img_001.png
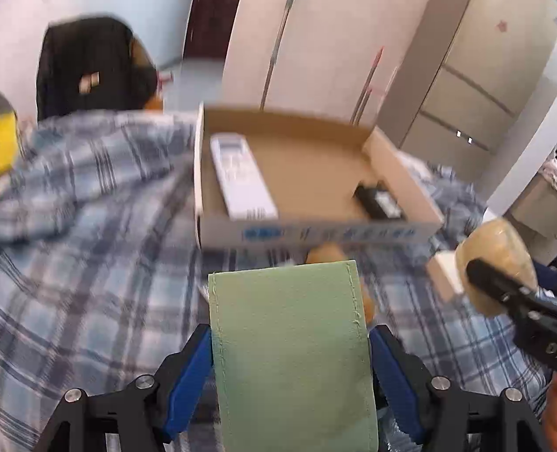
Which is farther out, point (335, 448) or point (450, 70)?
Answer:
That would be point (450, 70).
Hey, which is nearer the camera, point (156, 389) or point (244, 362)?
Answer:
The nearer one is point (156, 389).
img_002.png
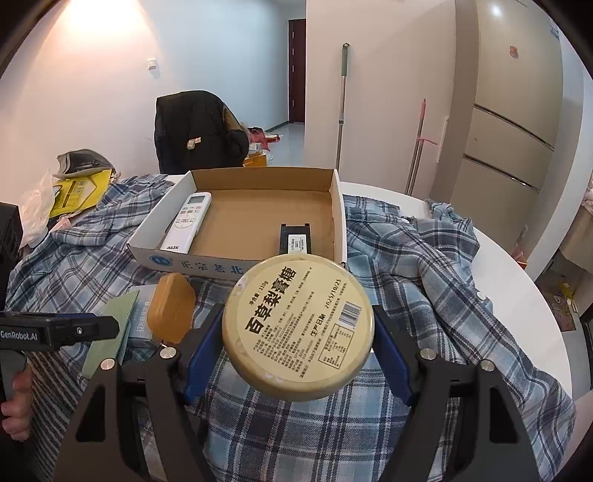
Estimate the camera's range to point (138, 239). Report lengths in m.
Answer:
Its depth is about 0.229 m.
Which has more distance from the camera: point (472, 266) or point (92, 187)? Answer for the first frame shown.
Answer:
Point (92, 187) is further.
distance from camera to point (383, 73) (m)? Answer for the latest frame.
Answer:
Roughly 1.005 m.
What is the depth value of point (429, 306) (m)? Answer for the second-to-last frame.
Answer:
Around 0.212 m.
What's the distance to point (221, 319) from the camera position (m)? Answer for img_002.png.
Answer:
Its depth is about 0.096 m.
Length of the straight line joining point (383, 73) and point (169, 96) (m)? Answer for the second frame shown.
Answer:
The distance is about 1.322 m.
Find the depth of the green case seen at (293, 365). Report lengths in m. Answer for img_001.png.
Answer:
It's 0.100 m away.
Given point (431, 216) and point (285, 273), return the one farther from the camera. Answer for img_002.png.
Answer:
Point (431, 216), I'd say.
